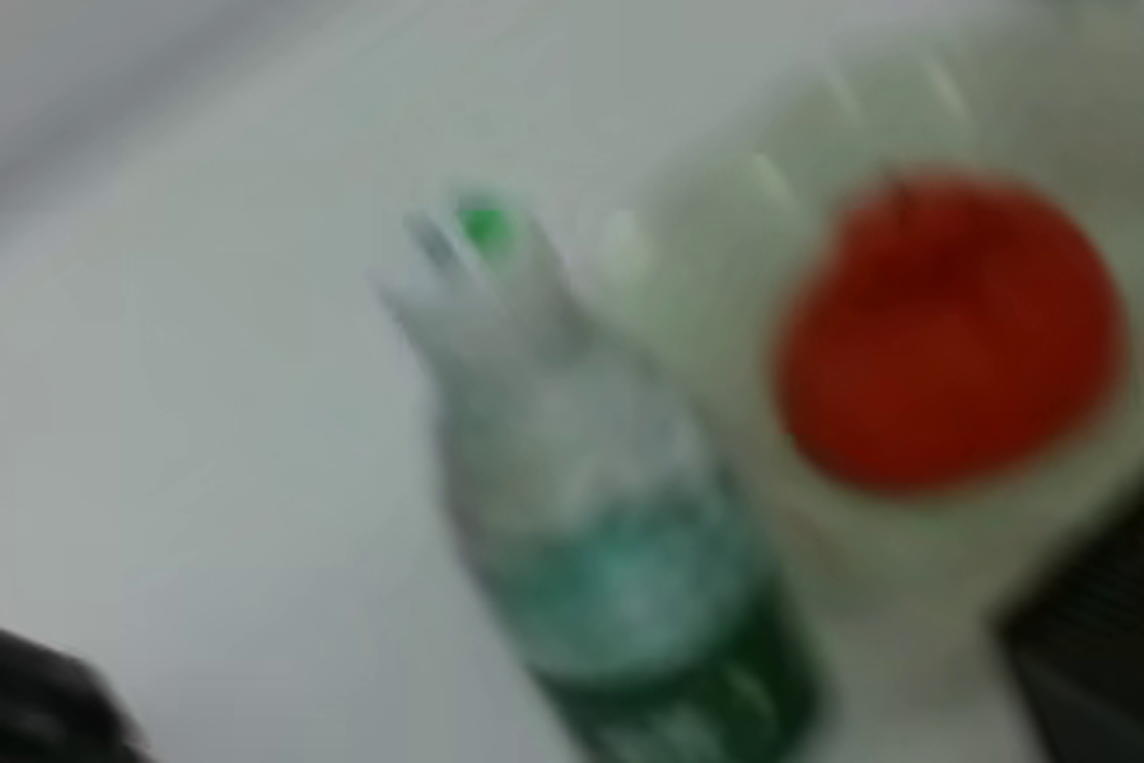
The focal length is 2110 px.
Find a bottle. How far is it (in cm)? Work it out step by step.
Location: (606, 526)
Endpoints: (473, 575), (713, 445)
Size in pixels = sqrt((713 - 473)^2 + (575 - 445)^2) = 273 px
Actual size ≈ 5.6 cm
Distance from the camera = focal length * actual size / size in pixels = 2110 * 5.6 / 273 = 43.3 cm
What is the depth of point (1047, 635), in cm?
37.1
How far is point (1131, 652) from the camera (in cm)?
36.7
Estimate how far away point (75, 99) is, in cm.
87.6
